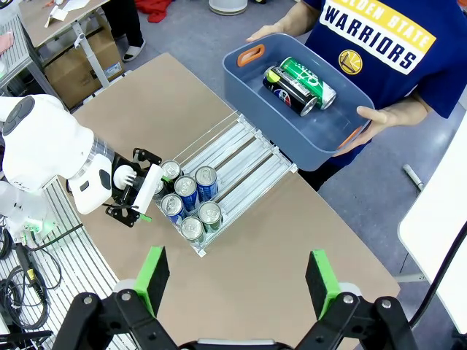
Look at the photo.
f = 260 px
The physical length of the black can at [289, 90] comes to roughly 129 millimeters.
